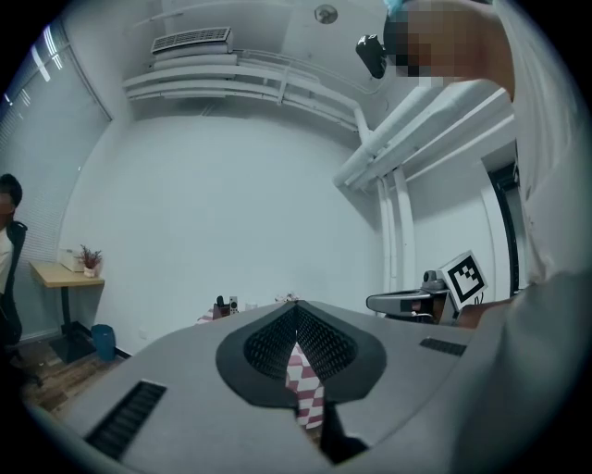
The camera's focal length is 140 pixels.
Question: Which is at a greater distance from the camera, the spot at pixel (227, 135) or the spot at pixel (416, 171)?
Answer: spot at pixel (227, 135)

Question: Which is at a greater distance from the camera, the spot at pixel (371, 293) or the spot at pixel (180, 232)?
Answer: spot at pixel (371, 293)

Question: Which is at a greater distance from the camera, the spot at pixel (296, 189) or the spot at pixel (259, 240)?
Answer: spot at pixel (296, 189)

